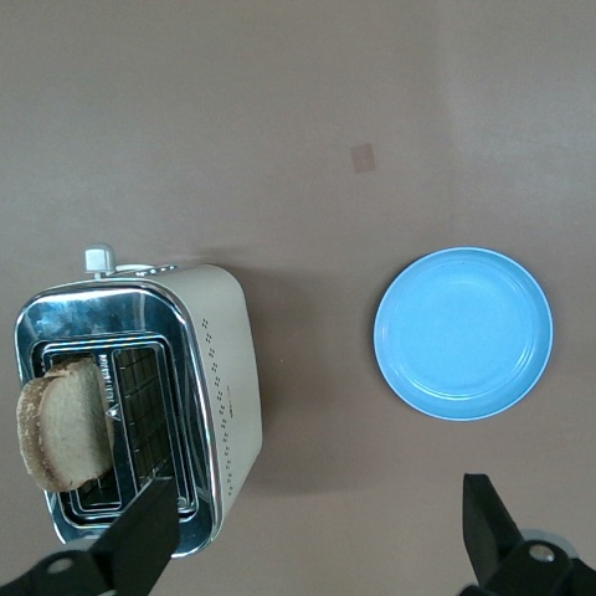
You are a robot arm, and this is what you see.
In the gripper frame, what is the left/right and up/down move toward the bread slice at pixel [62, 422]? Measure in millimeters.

217 left, then 49 down

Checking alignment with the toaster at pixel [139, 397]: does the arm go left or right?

left

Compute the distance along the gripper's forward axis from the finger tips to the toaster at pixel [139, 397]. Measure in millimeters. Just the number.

252

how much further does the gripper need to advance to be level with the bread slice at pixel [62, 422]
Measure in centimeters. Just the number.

20.3

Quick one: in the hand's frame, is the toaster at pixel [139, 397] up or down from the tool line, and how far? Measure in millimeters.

43 down

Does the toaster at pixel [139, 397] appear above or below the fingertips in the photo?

above

